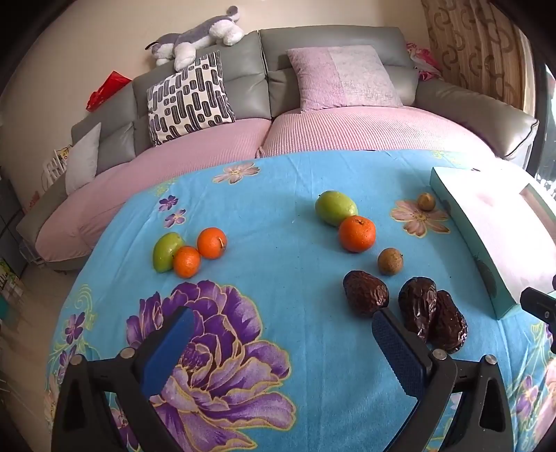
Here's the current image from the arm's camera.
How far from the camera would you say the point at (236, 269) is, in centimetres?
22.1
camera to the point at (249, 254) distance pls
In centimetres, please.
23.3
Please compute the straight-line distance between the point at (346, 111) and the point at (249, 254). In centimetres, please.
61.0
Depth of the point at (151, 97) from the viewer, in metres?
0.668
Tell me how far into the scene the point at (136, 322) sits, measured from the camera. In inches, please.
7.1
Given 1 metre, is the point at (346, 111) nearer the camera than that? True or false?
True.
